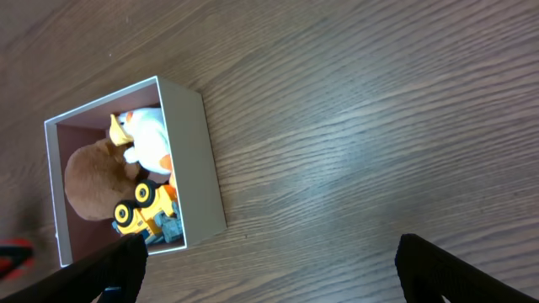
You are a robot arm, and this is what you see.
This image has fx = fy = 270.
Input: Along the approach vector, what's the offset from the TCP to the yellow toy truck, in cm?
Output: 20.1 centimetres
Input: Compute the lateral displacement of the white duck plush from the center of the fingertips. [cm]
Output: Left 16.7 centimetres
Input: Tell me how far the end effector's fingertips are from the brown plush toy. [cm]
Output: 33.3 centimetres
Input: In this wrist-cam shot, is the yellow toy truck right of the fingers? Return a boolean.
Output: False
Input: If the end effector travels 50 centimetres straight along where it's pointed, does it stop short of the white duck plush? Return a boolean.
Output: False
